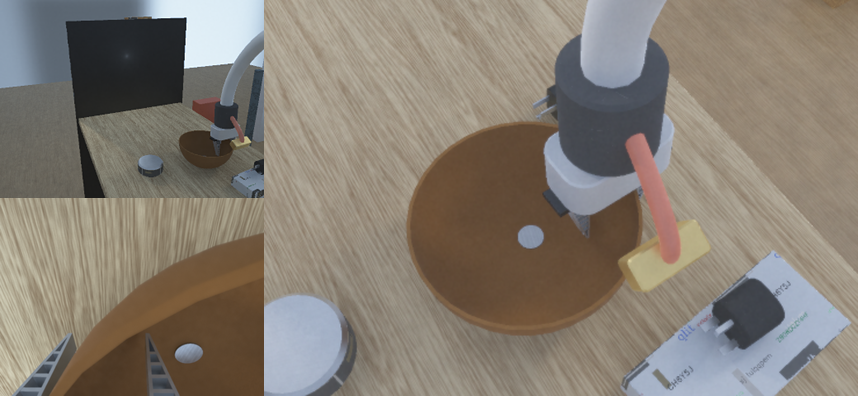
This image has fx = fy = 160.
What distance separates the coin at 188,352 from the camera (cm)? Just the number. 13.1
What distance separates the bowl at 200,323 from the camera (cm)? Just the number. 11.9
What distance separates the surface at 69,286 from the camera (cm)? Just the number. 11.3
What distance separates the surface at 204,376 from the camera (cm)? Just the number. 14.4
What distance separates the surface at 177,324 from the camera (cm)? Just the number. 12.0
